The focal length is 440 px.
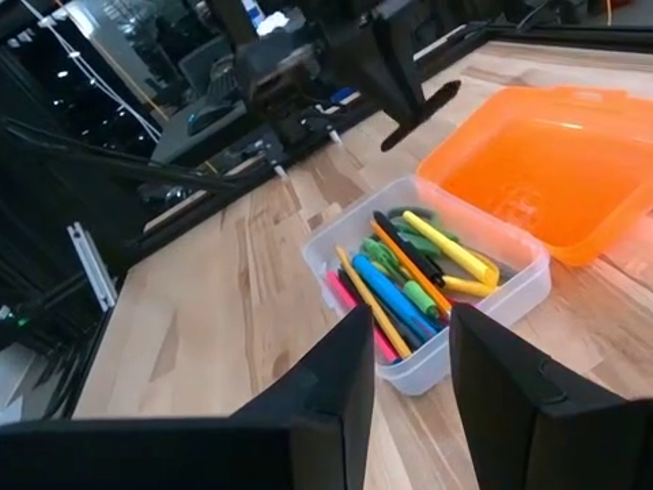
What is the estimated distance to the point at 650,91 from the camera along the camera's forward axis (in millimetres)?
383

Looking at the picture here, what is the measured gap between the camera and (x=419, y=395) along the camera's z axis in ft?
0.907

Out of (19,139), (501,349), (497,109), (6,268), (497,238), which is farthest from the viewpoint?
(6,268)

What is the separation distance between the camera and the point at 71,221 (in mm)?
729

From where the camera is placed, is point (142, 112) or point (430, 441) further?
point (142, 112)

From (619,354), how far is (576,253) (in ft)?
0.221

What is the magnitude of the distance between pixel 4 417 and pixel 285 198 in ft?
10.317

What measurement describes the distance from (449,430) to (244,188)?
0.587m

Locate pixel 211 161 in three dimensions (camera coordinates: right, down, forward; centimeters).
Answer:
(-26.6, -19.6, 106.3)

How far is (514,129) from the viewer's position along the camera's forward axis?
426 millimetres

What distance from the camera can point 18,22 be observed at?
11.048ft

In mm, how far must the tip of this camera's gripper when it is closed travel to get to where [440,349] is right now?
162

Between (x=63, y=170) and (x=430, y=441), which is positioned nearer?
(x=430, y=441)

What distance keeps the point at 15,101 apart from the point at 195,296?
3040 mm

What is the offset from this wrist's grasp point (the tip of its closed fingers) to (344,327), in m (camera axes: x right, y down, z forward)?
(-0.017, -0.002, -0.017)

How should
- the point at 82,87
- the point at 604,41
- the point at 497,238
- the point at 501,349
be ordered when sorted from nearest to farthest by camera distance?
the point at 501,349
the point at 497,238
the point at 604,41
the point at 82,87

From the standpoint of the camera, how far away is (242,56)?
0.275m

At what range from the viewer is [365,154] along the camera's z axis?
627 millimetres

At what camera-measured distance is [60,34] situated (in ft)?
10.841

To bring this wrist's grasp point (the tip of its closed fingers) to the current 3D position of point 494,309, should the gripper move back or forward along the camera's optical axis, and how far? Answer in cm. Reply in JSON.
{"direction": "forward", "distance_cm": 15.1}

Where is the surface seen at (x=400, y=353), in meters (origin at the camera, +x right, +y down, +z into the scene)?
(0.050, 0.072, 0.289)

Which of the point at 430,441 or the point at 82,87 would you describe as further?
the point at 82,87

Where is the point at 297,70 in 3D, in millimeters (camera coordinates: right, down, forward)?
(-19, -116, 297)

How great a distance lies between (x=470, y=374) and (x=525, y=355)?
14mm

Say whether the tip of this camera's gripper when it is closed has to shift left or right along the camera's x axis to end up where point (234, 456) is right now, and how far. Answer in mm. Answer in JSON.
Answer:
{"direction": "left", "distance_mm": 28}

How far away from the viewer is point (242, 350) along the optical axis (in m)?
0.420

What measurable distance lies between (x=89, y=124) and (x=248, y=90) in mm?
3741
